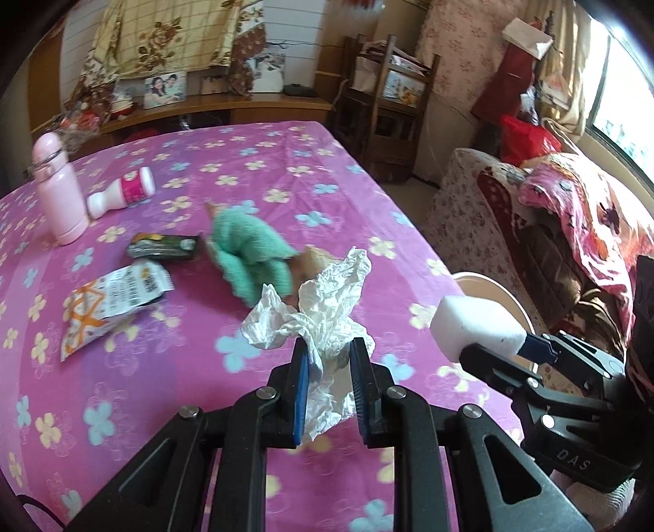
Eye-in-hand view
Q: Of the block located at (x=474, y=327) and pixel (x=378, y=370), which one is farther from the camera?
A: the block located at (x=474, y=327)
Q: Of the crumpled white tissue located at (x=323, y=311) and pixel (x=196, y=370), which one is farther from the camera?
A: pixel (x=196, y=370)
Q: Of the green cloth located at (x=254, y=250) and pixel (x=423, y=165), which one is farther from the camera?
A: pixel (x=423, y=165)
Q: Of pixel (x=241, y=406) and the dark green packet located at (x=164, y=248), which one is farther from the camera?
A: the dark green packet located at (x=164, y=248)
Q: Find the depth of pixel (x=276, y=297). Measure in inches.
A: 4.5 in
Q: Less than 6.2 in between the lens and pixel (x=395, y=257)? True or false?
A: false
